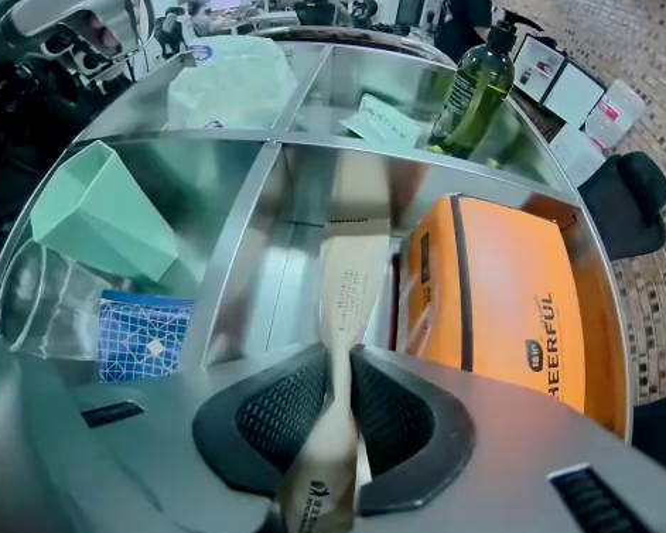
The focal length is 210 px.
Pixel (354, 89) appears at a camera distance of 0.262 m.
From the look of it, pixel (258, 115) is 0.206 m from the camera.
Of pixel (457, 89) and pixel (258, 51), the one farther from the camera is pixel (457, 89).
The distance between the lens and pixel (212, 50) is 0.150 m.
